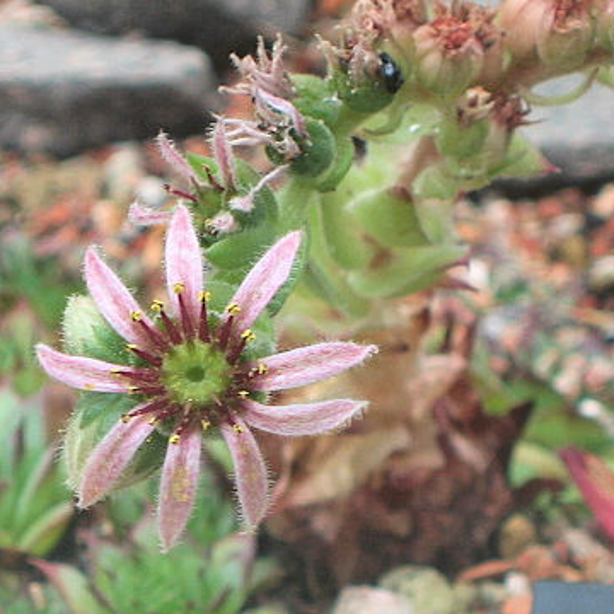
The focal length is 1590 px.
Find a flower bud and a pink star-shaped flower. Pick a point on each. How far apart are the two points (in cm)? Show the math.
Flower bud: pixel (452, 50), depth ~ 13.3 cm
Pink star-shaped flower: pixel (200, 377), depth ~ 12.0 cm
Offset in the image plane ~ 3.4 cm
Depth offset = 13.3 - 12.0 = 1.3 cm
Distance = sqrt(offset in the image plane**2 + depth offset**2) = sqrt(3.4**2 + 1.3**2) = 3.6 cm
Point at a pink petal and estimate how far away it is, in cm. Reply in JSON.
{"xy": [301, 417], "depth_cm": 11.6}
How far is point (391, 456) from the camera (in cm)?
17.4
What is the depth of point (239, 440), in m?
0.12
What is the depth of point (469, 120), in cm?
13.7
